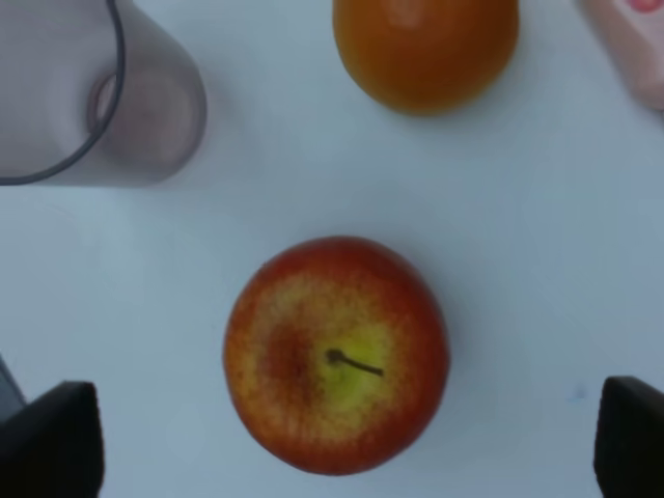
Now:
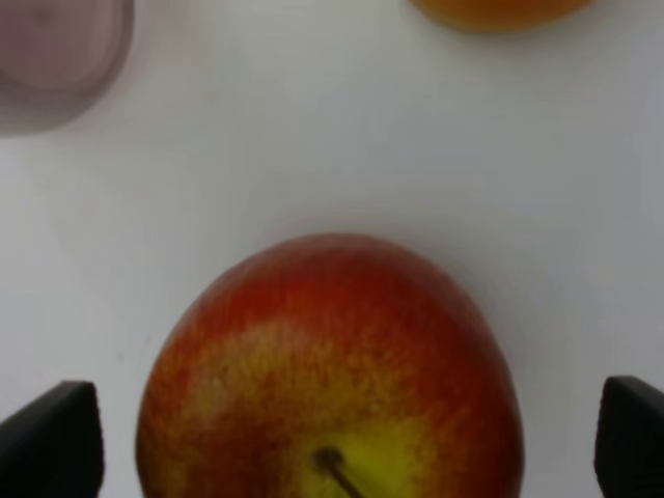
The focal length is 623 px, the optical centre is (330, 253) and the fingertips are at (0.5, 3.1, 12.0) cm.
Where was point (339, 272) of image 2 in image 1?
[335, 248]
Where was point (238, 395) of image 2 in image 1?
[283, 314]
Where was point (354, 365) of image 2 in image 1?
[346, 294]
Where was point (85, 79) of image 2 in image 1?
[173, 154]
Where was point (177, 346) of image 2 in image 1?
[247, 292]
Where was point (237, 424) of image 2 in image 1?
[283, 330]
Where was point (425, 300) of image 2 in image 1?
[384, 261]
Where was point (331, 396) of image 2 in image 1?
[335, 313]
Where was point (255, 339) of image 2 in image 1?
[292, 282]
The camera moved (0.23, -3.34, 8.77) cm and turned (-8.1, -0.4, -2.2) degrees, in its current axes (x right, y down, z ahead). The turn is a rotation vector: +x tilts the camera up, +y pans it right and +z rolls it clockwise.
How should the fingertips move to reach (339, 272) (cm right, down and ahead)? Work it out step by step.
Match in image 1: (335, 248)
Lens distortion: small
Corrected for the turn = (335, 248) rotated by (8.1, 0.4, 2.2) degrees = (341, 160)
Shift in y = 160 - 272 = -112 px
Pixels from centre = 160 - 253 = -93 px
Depth = (focal length * move down - pixels from centre * move ahead) / shift = (623 * (-3.34) - (-93) * 8.77) / (-112) = (-2080.82 - (-815.61)) / (-112) = -1265.21 / (-112) = 11.3 cm
Right of the camera = (x - centre x) * depth / focal length = (339 - 330) * 11.3 / 623 = 0.2 cm
Down from the camera = (y - centre y) * depth / focal length = (272 - 253) * 11.3 / 623 = 0.3 cm
From the fingertips = (right, down, depth) - fingertips = (0.2, 0.3, 11.3) - (0.5, 3.1, 12.0) = (-0.3, -2.8, -0.7) cm
Would closing now pinch that exact spot? no
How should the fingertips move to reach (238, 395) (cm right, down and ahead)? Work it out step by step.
Match in image 1: (283, 314)
Lens distortion: small
Corrected for the turn = (283, 314) rotated by (8.1, 0.4, 2.2) degrees = (287, 224)
Shift in y = 224 - 395 = -171 px
Pixels from centre = 224 - 253 = -29 px
Depth = (focal length * move down - pixels from centre * move ahead) / shift = (623 * (-3.34) - (-29) * 8.77) / (-171) = (-2080.82 - (-254.33)) / (-171) = -1826.49 / (-171) = 10.7 cm
Right of the camera = (x - centre x) * depth / focal length = (238 - 330) * 10.7 / 623 = -1.6 cm
Down from the camera = (y - centre y) * depth / focal length = (395 - 253) * 10.7 / 623 = 2.4 cm
From the fingertips = (right, down, depth) - fingertips = (-1.6, 2.4, 10.7) - (0.5, 3.1, 12.0) = (-2.1, -0.7, -1.3) cm
Would closing now pinch that exact spot? maybe
